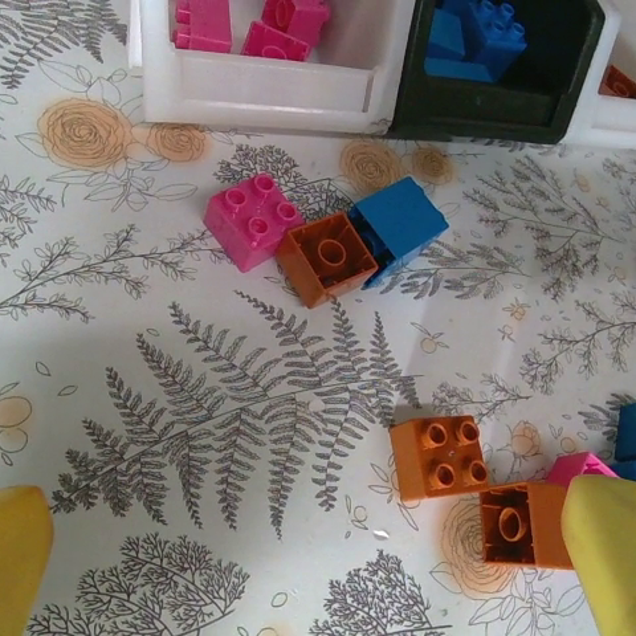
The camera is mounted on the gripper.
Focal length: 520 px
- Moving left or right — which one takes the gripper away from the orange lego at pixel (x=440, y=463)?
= left
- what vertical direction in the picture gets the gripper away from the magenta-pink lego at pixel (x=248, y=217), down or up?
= down
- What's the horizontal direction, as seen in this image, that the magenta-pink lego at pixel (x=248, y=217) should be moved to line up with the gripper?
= right
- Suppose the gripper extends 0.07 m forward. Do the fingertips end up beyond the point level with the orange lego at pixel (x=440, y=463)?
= no
